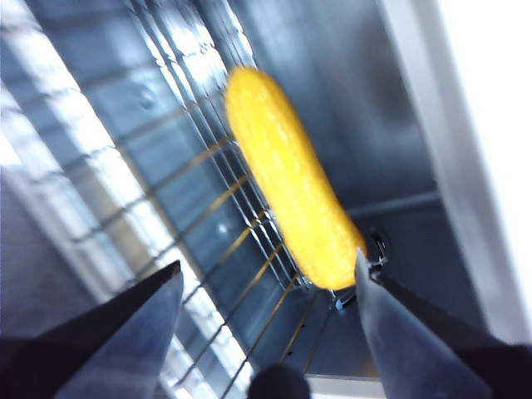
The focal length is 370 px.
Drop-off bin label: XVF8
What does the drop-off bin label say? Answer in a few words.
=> XVF8
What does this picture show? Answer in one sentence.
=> A long, bumpy yellow object that looks like an ear of corn rests on a metal wire rack, with dark gripper fingers at the bottom edge.
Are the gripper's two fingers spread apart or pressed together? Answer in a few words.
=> Spread apart
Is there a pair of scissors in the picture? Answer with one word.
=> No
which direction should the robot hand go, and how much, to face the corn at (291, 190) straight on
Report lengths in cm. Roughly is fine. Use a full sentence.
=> The alignment correction needed for the corn at (291, 190) in the gripper's frame is 1 centimetre to the right and 0 centimetres up.
